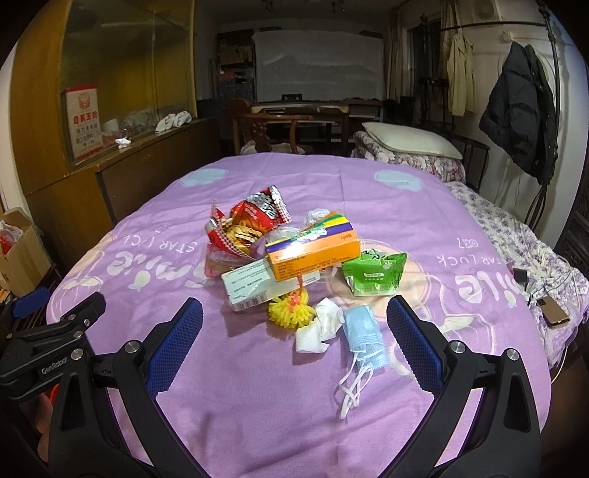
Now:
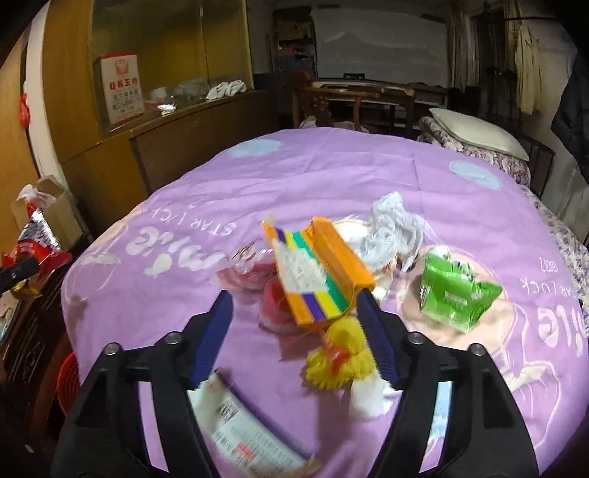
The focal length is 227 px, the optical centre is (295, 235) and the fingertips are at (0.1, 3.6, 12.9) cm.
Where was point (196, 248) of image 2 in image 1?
[168, 264]
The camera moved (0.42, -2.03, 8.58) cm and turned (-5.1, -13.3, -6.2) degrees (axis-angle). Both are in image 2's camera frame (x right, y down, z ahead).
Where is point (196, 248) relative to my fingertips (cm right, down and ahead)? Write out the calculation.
In image 1: (168, 264)
Lens distortion: too large to triangulate
Depth ≈ 28.3 cm
Right of the camera ≈ -13.3 cm
Down from the camera ≈ 1.8 cm
From the fingertips = (right, down, depth) − fingertips = (-13.3, 1.8, 28.3) − (0.1, 3.6, 12.9) = (-13.4, -1.8, 15.4) cm
Between the fingers? no
